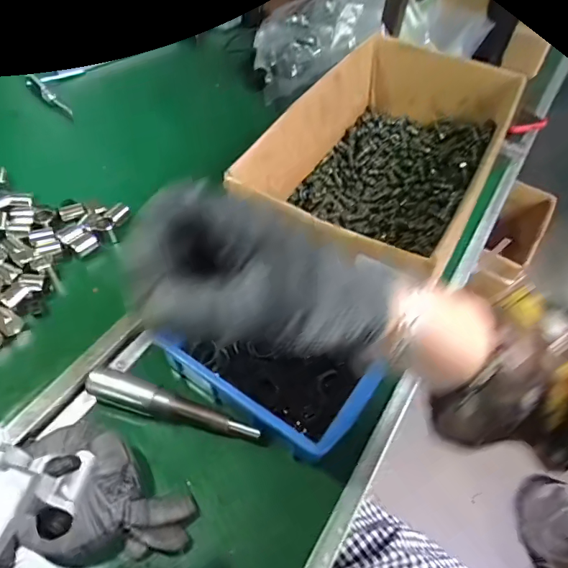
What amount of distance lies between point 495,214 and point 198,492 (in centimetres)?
55.2

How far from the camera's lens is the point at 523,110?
3.352ft

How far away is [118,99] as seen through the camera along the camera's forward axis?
836 millimetres

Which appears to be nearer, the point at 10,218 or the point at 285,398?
the point at 285,398

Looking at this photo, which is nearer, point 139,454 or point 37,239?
point 139,454

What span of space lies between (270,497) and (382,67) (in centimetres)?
61.4

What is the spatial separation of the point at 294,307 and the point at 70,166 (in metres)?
0.792

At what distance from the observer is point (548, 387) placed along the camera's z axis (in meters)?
0.263

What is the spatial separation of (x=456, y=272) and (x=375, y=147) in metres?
0.235

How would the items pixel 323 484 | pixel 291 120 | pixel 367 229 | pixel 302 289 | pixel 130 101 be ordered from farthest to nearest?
1. pixel 130 101
2. pixel 367 229
3. pixel 291 120
4. pixel 323 484
5. pixel 302 289

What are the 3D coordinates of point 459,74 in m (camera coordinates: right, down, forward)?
(0.245, -0.292, 0.637)

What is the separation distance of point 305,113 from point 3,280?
0.398 m

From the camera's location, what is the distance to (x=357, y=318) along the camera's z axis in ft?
0.742

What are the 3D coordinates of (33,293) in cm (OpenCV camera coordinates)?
(-28.1, 1.1, 51.2)

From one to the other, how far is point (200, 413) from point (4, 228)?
351mm

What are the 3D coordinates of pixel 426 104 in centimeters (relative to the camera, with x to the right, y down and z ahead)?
(22.0, -27.7, 70.5)

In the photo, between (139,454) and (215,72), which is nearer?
(139,454)

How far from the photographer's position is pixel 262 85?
794 millimetres

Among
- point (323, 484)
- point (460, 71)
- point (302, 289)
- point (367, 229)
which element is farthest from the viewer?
point (460, 71)

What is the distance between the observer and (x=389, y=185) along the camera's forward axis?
2.116 ft

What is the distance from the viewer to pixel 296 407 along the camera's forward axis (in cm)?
42.4

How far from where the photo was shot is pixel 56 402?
0.434m

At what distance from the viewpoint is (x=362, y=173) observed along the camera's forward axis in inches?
26.23
